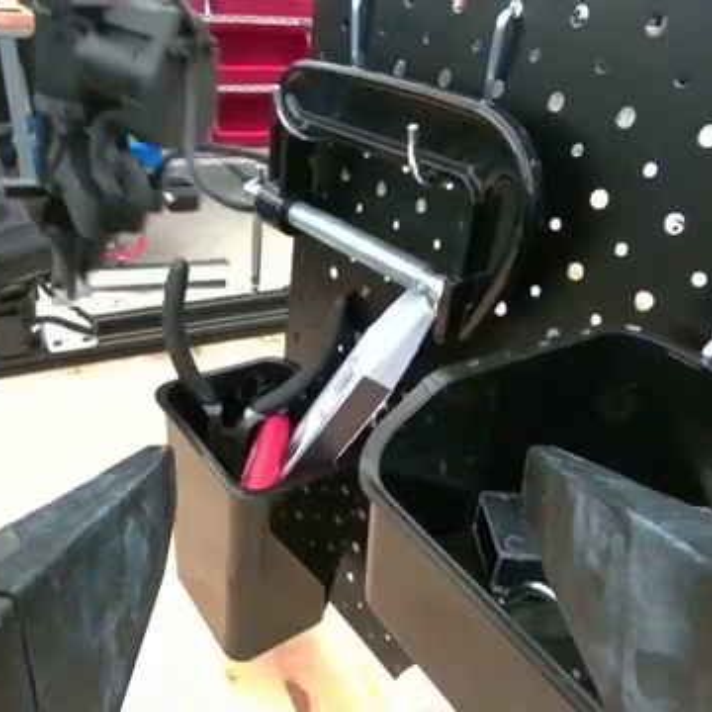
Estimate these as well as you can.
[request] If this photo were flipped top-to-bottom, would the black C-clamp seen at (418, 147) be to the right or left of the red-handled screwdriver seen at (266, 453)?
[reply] right
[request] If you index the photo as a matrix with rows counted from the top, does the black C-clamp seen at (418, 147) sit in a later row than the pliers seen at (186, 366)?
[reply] no
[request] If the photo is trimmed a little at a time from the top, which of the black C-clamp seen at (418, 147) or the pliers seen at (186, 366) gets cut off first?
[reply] the black C-clamp
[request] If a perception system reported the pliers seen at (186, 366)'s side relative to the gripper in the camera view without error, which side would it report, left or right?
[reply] left
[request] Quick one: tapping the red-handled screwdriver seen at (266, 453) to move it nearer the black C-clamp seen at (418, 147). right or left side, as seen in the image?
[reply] left
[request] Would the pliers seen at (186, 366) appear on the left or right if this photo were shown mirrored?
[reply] right
